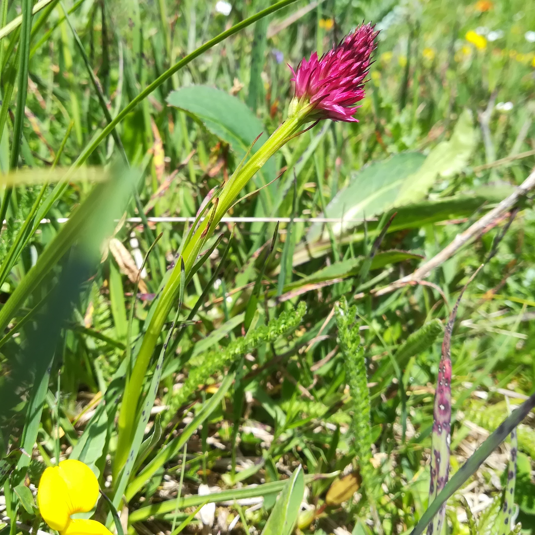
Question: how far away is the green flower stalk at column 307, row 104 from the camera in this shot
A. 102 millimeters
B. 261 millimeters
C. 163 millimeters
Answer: C. 163 millimeters

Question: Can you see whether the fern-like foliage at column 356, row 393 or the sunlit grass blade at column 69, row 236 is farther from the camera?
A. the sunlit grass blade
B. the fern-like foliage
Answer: B. the fern-like foliage

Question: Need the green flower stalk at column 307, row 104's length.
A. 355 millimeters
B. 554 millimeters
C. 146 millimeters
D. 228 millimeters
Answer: C. 146 millimeters

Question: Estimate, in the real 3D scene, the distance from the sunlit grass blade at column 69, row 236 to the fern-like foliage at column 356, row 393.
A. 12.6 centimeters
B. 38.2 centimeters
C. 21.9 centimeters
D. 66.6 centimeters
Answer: A. 12.6 centimeters

